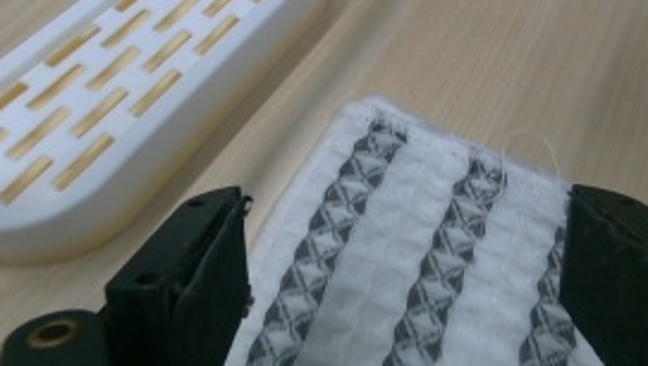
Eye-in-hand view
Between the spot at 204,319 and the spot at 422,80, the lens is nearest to the spot at 204,319.
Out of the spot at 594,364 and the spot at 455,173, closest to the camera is the spot at 594,364.
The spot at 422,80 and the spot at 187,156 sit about 9 cm from each other.
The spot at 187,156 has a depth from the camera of 17 cm.
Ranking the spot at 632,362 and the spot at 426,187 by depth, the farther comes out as the spot at 426,187.
